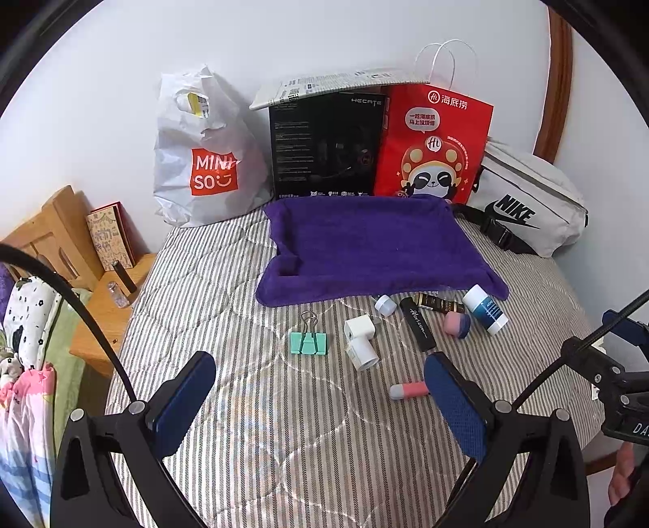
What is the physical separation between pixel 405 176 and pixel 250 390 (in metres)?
0.46

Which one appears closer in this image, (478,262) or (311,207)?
(478,262)

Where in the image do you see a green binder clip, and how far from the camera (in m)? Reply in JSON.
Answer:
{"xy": [307, 343], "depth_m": 0.285}

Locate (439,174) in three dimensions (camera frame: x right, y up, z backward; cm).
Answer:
(24.9, 22.3, -44.1)

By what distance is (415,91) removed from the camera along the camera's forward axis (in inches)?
12.57

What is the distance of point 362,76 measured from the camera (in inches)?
12.32

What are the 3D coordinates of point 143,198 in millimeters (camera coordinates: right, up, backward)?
(-502, 236, -548)

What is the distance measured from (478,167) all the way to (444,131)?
5.05 inches

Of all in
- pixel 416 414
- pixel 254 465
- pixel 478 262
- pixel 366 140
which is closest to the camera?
pixel 254 465

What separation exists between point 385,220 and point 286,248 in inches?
8.33

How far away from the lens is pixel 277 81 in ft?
1.26

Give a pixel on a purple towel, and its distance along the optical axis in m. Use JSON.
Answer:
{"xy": [373, 248], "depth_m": 0.407}

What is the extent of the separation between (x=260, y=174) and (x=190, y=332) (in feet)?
1.03

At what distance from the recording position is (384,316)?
1.058 ft

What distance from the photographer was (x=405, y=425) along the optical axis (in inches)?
8.87

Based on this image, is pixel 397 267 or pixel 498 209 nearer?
pixel 397 267

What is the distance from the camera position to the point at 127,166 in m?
0.47

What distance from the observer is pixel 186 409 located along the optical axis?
2.90 inches

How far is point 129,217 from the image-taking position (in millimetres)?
579
